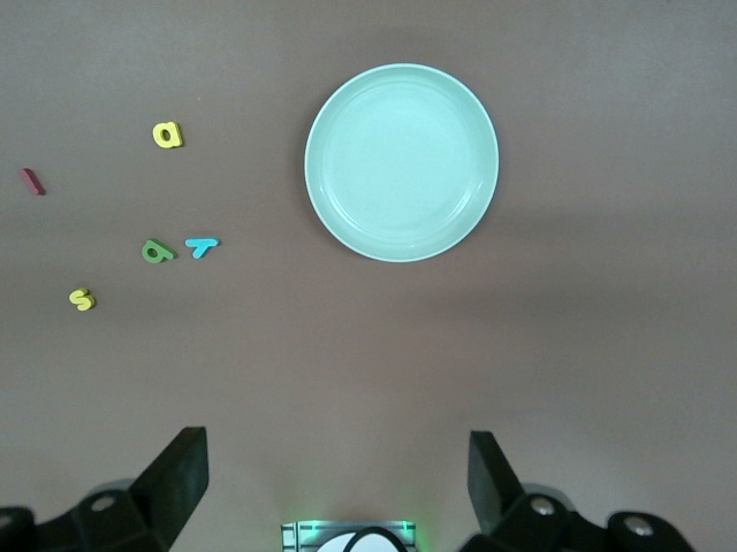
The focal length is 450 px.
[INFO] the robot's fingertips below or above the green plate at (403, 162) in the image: below
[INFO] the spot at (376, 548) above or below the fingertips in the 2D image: below
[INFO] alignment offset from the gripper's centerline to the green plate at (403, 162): right by 0.05 m, then up by 0.15 m
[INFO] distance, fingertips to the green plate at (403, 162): 0.36 m
